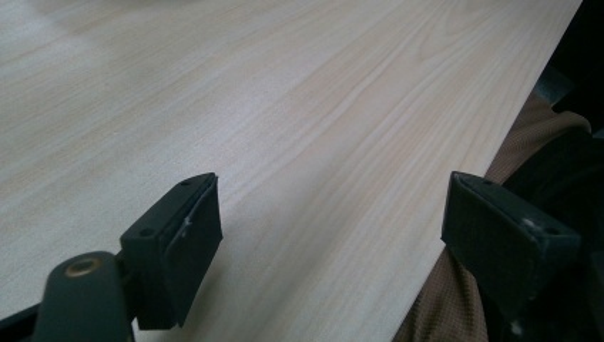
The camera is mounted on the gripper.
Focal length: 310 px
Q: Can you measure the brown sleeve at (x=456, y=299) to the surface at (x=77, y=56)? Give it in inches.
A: 10 inches
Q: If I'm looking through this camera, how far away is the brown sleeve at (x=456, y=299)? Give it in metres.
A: 0.20 metres
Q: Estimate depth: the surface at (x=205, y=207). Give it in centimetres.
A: 8 centimetres
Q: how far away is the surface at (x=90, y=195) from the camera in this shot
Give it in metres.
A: 0.11 metres
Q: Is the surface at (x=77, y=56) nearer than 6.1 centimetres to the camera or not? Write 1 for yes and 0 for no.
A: 0
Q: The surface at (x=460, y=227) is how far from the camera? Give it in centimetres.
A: 9 centimetres
